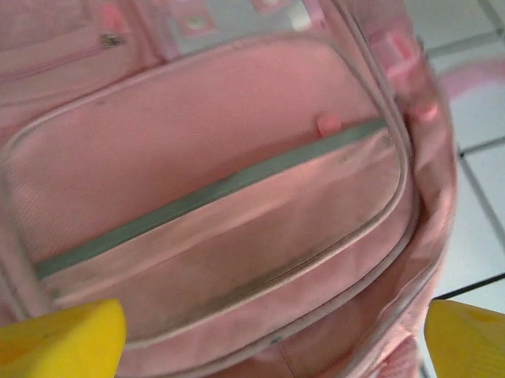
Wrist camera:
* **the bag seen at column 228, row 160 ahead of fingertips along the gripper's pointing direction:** 4.4 inches
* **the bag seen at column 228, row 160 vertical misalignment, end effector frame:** up by 0.2 inches
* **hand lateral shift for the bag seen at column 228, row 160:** left by 1.0 inches
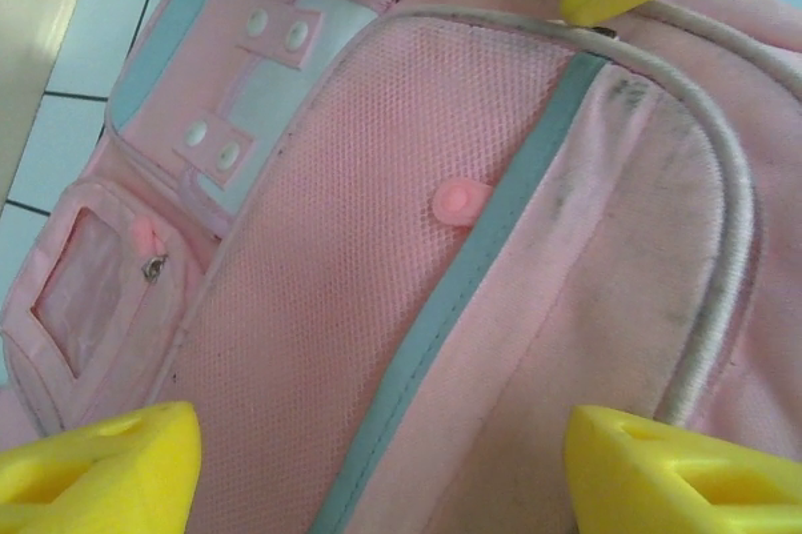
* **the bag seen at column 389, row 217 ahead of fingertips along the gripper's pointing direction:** 2.7 inches
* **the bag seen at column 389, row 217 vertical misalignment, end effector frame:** up by 0.4 inches
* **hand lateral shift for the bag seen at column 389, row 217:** right by 0.1 inches
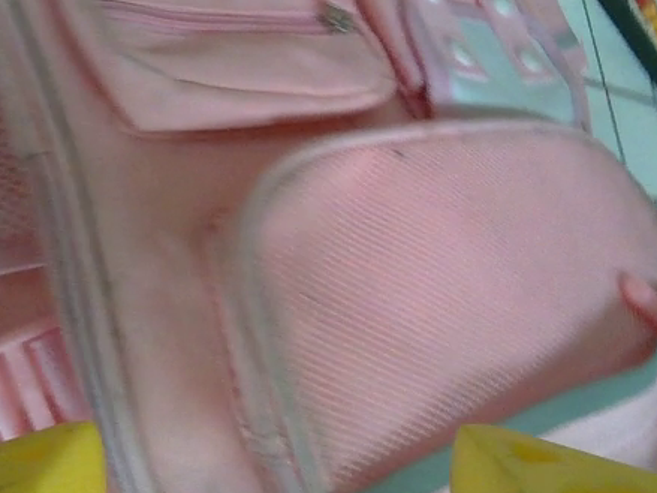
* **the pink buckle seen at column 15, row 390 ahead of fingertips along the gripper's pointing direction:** 2.1 inches
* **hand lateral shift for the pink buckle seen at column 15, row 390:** left by 2.7 inches
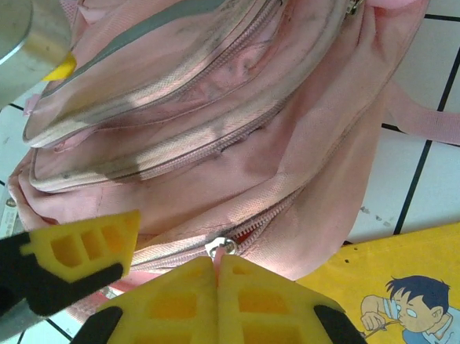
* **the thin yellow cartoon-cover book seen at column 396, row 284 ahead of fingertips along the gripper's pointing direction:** 3.4 inches
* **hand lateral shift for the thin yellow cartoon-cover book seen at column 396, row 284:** right by 5.1 inches
